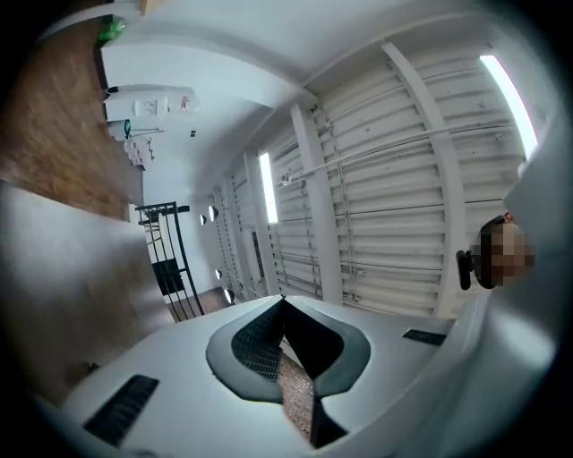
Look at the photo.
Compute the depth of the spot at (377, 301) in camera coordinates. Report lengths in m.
1.6 meters

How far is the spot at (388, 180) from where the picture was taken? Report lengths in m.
1.3 meters

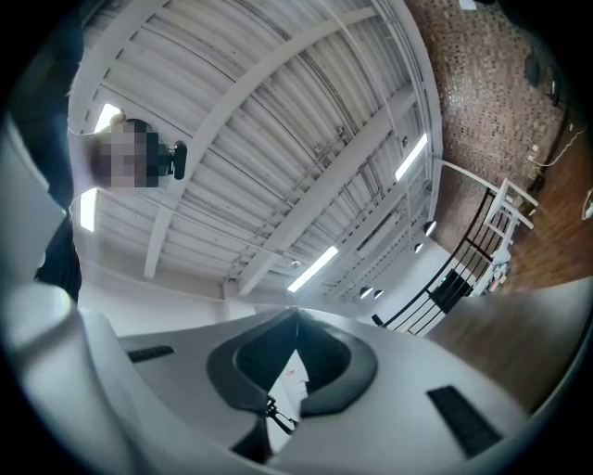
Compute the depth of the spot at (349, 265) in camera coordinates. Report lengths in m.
4.5 meters

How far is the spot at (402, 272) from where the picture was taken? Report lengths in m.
5.6 meters

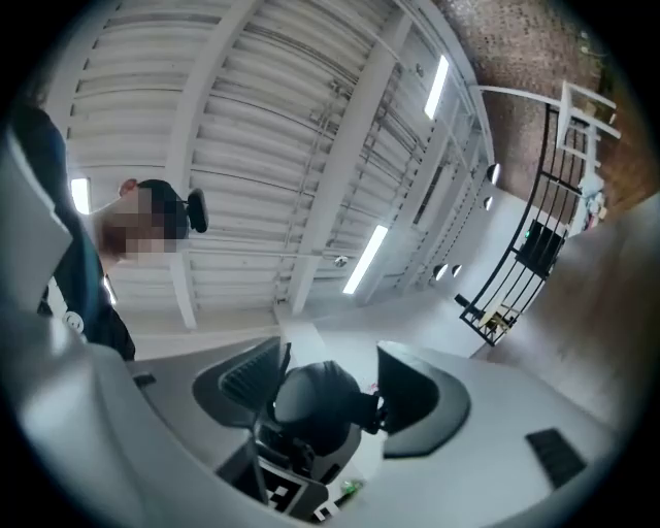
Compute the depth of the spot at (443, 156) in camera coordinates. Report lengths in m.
2.5 meters

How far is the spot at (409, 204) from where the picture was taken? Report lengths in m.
2.7 meters

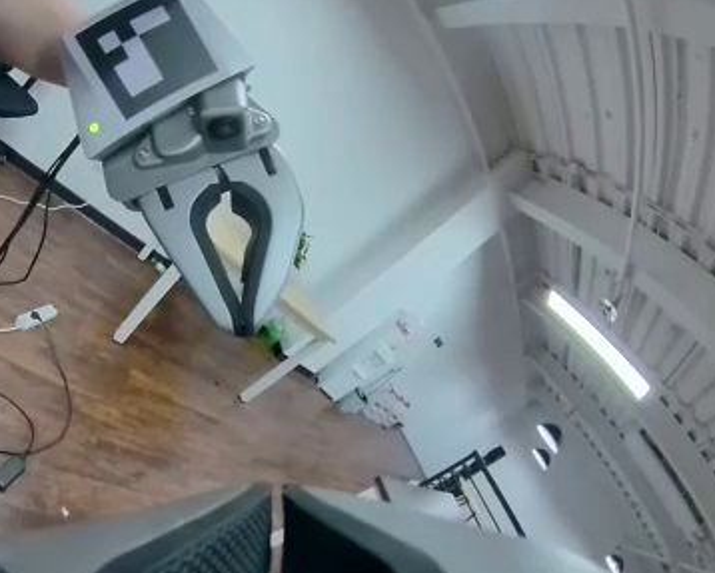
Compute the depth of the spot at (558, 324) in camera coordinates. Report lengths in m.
3.6 meters

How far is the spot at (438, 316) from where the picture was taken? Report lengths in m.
3.6 meters

